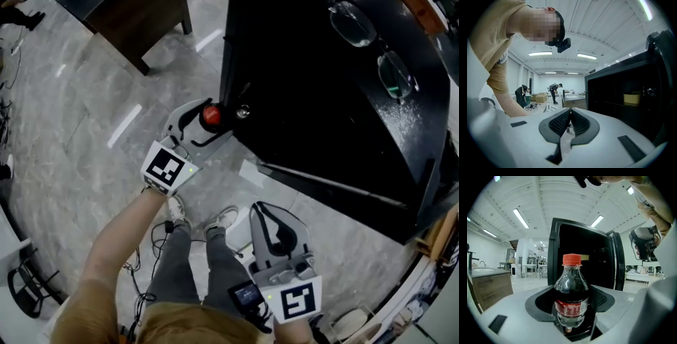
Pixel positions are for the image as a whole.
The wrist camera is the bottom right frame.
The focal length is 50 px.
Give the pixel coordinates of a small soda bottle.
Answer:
[571,296]

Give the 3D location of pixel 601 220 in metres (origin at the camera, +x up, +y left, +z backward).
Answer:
(1.952, -1.481, -1.843)

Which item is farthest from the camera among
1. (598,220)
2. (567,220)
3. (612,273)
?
(598,220)

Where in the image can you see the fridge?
(585, 261)

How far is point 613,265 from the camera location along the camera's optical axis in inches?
10.12

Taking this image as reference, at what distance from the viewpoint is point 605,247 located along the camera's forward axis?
11.70 inches

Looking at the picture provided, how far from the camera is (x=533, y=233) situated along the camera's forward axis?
8.523ft

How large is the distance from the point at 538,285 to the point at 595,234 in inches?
90.27

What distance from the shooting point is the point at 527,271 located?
2720 millimetres

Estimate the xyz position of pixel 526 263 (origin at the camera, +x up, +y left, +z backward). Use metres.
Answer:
(-0.240, 2.963, -2.579)

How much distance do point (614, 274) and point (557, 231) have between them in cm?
39.3

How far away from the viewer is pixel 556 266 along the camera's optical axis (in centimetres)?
16.7

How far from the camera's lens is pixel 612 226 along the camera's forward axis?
2.027 meters

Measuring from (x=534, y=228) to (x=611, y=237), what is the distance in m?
2.965

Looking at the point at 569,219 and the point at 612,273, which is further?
the point at 569,219

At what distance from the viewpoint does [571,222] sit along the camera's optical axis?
19.7 cm

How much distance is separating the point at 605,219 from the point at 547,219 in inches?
109.30

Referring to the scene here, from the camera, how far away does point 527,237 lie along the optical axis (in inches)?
100.50
